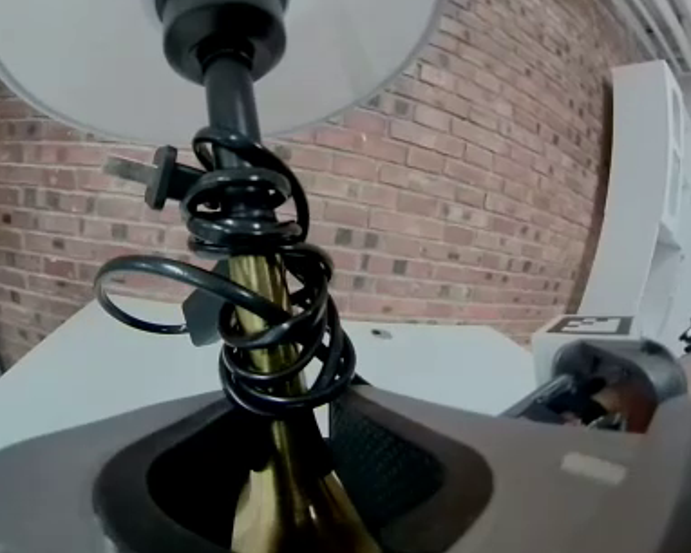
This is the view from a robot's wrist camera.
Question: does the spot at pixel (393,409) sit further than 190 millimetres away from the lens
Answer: No

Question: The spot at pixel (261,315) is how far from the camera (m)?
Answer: 0.077 metres

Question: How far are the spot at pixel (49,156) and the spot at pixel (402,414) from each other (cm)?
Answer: 83.6 centimetres

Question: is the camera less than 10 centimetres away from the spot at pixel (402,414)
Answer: Yes

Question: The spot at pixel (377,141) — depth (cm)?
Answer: 64.1 centimetres

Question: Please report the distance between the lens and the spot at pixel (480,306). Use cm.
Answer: 92.1 centimetres

